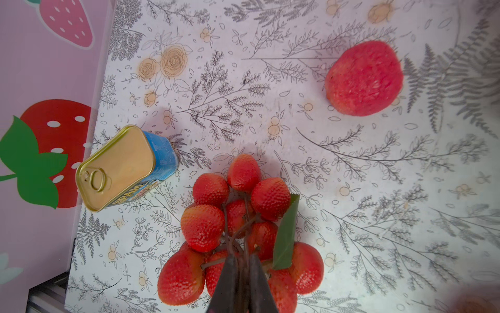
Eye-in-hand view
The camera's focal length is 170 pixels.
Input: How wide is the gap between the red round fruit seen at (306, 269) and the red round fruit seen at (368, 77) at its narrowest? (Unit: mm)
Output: 107 millimeters.
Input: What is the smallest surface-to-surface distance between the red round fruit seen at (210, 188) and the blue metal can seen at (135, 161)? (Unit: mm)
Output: 42 millimeters.
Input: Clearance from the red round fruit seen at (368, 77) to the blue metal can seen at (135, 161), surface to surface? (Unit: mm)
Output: 168 millimeters.
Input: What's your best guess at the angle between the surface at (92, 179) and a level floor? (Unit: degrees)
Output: 3°.
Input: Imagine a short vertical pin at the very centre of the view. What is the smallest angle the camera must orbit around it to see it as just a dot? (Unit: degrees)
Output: 12°.
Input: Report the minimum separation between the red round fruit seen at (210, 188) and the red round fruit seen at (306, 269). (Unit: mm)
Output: 69 millimeters.
